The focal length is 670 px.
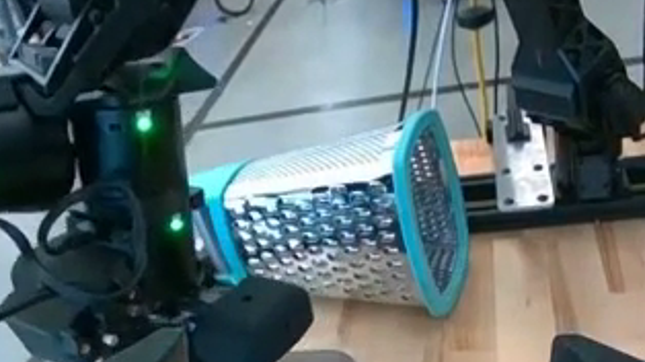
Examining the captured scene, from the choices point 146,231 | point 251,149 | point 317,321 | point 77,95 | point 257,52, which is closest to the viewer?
point 77,95

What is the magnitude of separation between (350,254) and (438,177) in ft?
0.31

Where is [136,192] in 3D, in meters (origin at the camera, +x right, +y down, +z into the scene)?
(-0.091, 0.006, 0.326)

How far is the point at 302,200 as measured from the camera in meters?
0.53

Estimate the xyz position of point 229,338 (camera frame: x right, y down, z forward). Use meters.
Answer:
(-0.046, 0.077, 0.318)

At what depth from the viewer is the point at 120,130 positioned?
316 millimetres

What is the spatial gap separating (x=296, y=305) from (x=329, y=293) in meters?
0.24

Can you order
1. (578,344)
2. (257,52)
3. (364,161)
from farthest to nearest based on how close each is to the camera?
(257,52) → (364,161) → (578,344)

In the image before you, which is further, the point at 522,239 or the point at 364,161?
the point at 522,239

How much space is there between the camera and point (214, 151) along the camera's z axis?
9.473 feet

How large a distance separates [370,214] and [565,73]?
0.624ft

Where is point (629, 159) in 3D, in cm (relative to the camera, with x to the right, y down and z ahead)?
(28.7, -1.9, 63.1)

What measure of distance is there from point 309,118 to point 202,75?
257.7cm

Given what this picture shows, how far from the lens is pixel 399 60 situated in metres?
3.23

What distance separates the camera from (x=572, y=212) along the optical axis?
59.9cm

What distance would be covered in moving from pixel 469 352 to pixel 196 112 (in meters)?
2.93

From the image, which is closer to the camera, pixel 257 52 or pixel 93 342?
pixel 93 342

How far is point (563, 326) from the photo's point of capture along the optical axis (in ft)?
1.65

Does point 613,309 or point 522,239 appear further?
point 522,239

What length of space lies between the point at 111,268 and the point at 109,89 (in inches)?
3.37

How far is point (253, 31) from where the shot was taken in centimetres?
413.6

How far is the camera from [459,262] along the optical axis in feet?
1.85

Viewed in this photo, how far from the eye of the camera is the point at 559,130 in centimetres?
58.4
